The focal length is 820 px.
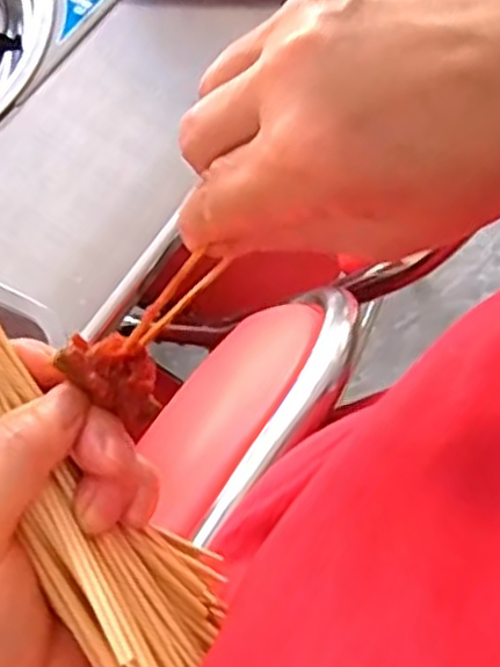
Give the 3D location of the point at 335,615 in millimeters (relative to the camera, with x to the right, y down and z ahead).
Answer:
(22, 71, 219)

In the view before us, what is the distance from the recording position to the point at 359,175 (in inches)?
7.75

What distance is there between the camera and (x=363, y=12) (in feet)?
0.66

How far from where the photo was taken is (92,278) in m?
0.59

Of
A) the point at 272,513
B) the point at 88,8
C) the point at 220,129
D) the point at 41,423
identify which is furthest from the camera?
the point at 88,8

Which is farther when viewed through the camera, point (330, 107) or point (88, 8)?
point (88, 8)

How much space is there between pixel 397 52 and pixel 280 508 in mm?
211

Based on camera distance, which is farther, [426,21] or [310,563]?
[310,563]

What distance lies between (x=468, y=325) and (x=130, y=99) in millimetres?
461

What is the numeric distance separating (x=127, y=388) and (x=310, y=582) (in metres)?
0.08

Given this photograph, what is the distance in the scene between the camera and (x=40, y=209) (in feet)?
2.00

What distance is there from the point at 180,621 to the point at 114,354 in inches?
3.20

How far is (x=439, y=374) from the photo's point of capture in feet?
0.88

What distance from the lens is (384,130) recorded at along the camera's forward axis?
19.4 centimetres

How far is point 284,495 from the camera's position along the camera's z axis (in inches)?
13.99

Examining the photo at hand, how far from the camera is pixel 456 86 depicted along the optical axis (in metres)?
0.20

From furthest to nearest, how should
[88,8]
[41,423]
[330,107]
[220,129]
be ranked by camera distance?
[88,8] > [41,423] > [220,129] > [330,107]

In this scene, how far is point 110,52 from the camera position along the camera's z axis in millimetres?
674

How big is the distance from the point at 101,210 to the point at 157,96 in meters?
0.12

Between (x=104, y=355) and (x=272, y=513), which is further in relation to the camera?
(x=272, y=513)

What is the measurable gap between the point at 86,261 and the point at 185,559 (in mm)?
358

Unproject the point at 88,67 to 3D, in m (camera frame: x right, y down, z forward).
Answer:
(-0.135, -0.222, 0.664)

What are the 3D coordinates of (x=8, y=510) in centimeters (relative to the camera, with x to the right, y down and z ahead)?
(-6.6, 4.8, 23.2)
